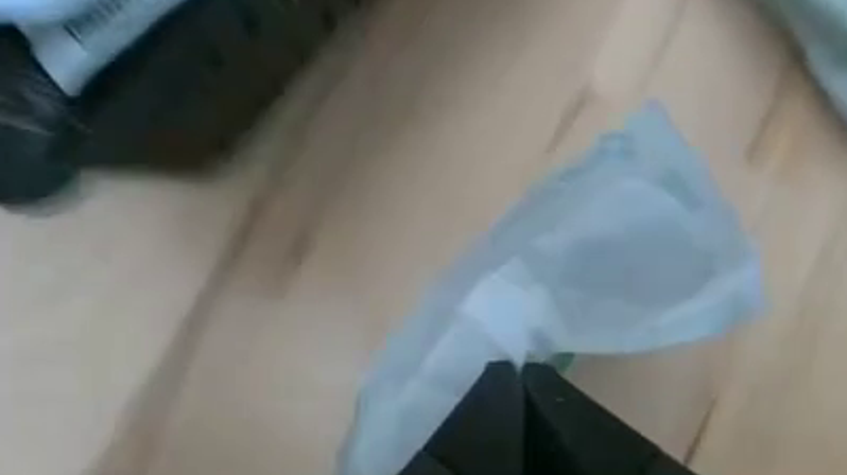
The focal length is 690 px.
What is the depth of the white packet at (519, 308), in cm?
12.5
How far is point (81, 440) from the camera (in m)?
0.124
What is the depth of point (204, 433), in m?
0.124
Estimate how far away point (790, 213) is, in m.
0.125
